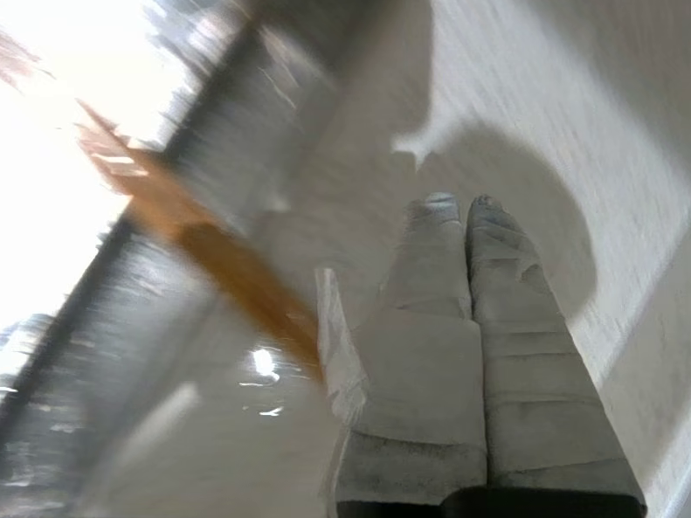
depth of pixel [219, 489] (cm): 18.9
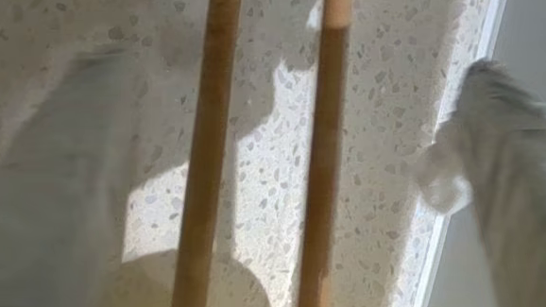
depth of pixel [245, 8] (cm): 17.3
